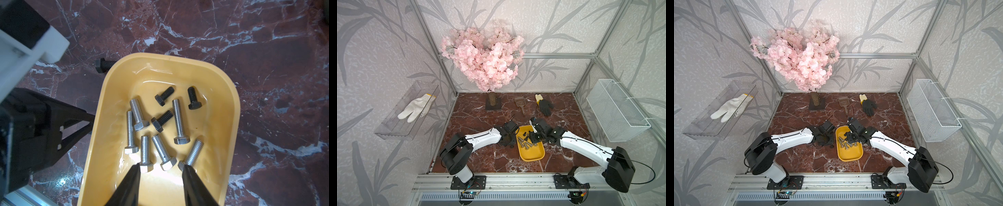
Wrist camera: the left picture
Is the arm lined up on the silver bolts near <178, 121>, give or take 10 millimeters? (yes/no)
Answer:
No
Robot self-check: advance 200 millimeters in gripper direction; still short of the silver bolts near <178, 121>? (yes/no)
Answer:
No
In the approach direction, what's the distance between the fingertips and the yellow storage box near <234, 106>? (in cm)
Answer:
4.6 centimeters
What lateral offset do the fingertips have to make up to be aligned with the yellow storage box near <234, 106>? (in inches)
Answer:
3.0 inches right
